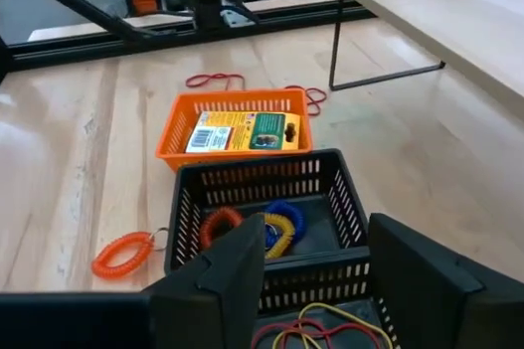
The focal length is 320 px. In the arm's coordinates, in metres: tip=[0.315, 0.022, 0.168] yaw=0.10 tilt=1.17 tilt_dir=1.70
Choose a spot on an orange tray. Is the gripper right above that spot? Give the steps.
Orange tray: at (284, 100)
Spot straight below the gripper: below the image
Error right in the image ≈ -0.020 m
Error up in the image ≈ 0.278 m
Image right, in the arm's axes = (cos(yaw), sin(yaw)) = (cos(0.10), sin(0.10)) = (0.995, 0.100)
Image up, in the arm's axes = (-sin(yaw), cos(yaw)) = (-0.100, 0.995)
Move = error right · image right + error up · image up = -0.020 · (0.995, 0.100) + 0.278 · (-0.100, 0.995) = (-0.048, 0.275) m
Target = tip + move = (0.315, 0.022) + (-0.048, 0.275) = (0.267, 0.297) m
Distance to move = √((-0.048)² + 0.275²) = 0.279 m
Lined up (within 0.02 m)? 0.279 ≥ 0.02, so no
